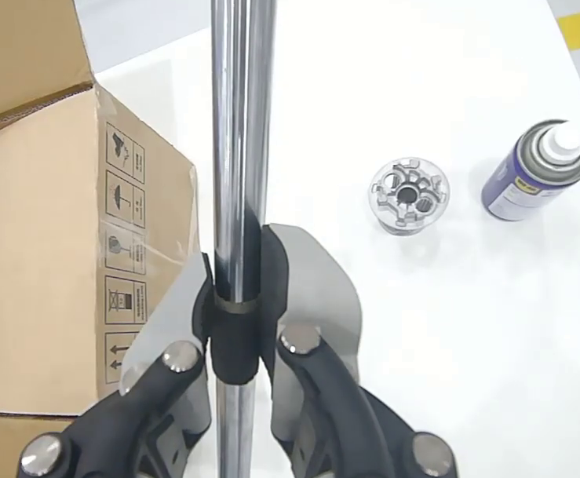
Prompt: Report the depth value at point (264, 20).
[A] 4.0 cm [B] 8.8 cm
Response: [B] 8.8 cm

Prompt: Of point (488, 234) and point (114, 355), which one is farther from the camera?
[A] point (114, 355) [B] point (488, 234)
Response: [B] point (488, 234)

Prompt: Would point (38, 49) be more than 20 cm from the camera in this shot?
[A] No [B] Yes
Response: [B] Yes

Prompt: Tell me the distance from the viewpoint to point (149, 436).
[A] 7.2 cm [B] 3.4 cm [C] 15.1 cm
Response: [A] 7.2 cm

Prompt: How far into the scene is point (408, 435), counting from the camera?
[A] 14.9 cm [B] 3.7 cm [C] 7.4 cm
Response: [C] 7.4 cm

